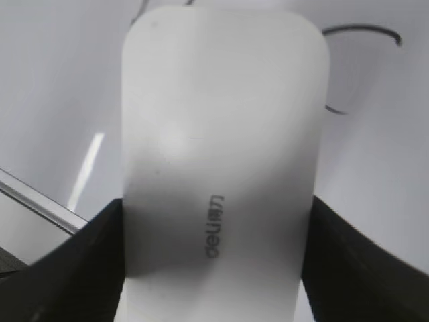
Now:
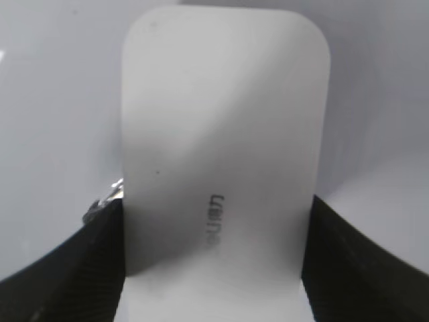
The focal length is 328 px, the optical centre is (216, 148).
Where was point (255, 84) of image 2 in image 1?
out of view
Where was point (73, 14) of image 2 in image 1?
out of view
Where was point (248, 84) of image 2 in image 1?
out of view
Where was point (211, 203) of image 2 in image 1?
moved
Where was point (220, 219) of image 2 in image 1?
moved
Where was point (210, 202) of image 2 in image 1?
moved
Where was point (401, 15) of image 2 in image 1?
out of view
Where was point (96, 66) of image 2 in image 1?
out of view
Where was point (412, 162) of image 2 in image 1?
out of view
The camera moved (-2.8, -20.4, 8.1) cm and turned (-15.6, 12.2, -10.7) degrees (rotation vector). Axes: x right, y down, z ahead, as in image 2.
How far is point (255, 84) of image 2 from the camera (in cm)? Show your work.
Same point in image 1: out of view, so can't triangulate
Depth by eye ≈ 10.1 cm
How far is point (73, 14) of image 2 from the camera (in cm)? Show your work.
Same point in image 1: out of view, so can't triangulate
Depth by eye ≈ 13.4 cm
